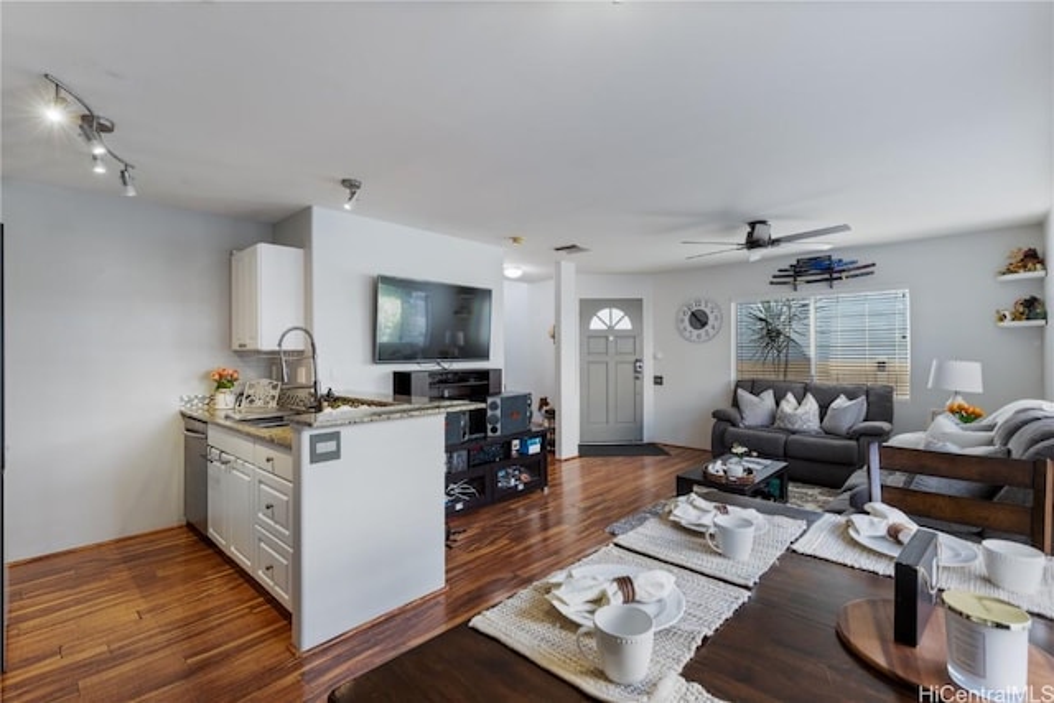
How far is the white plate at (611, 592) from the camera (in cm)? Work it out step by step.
Opposite edges: (545, 596), (686, 603)
Real span: about 26.2 cm
Span in the image = sqrt((686 - 545)^2 + (603 - 596)^2) = 141 px
Focal length: about 470 px
Distance from the camera = focal length * real span / span in the image = 470 * 26.2 / 141 = 87.3 cm
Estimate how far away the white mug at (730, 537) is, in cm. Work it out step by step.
Opposite edges: (705, 535), (755, 535)
Real span: about 11.4 cm
Span in the image = 755 - 705 = 50 px
Distance from the camera = focal length * real span / span in the image = 470 * 11.4 / 50 = 107.2 cm
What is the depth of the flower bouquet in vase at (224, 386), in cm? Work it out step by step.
Opposite edges: (224, 367), (224, 410)
Real span: about 33.6 cm
Span in the image = 410 - 367 = 43 px
Distance from the camera = focal length * real span / span in the image = 470 * 33.6 / 43 = 367.3 cm
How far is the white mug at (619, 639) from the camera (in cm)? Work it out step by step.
Opposite edges: (623, 604), (623, 685)
Real span: about 11.9 cm
Span in the image = 685 - 604 = 81 px
Distance from the camera = focal length * real span / span in the image = 470 * 11.9 / 81 = 69.0 cm
